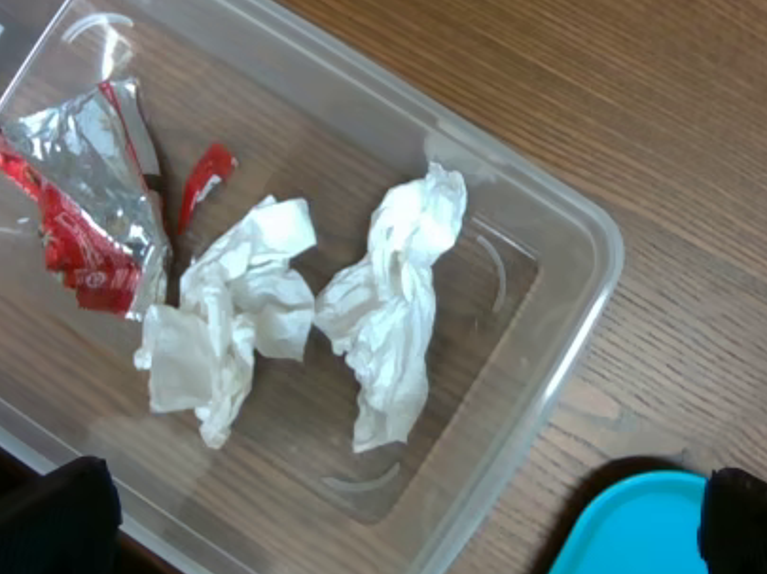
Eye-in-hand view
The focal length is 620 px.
The lateral offset of the foil wrapper located at (74, 150) from the gripper fingertips is 17.0 cm left.
The approach depth from the fingertips to the foil wrapper located at (74, 150) is about 23.4 cm.
